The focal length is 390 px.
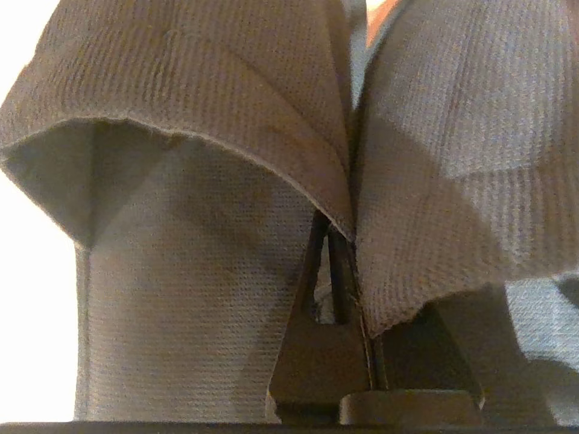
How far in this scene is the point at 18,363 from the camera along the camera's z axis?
227 mm

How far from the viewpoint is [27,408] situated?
23.3 cm

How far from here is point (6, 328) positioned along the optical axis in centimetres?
22.3

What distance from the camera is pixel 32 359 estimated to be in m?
0.23

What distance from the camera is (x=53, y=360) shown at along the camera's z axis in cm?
22.6
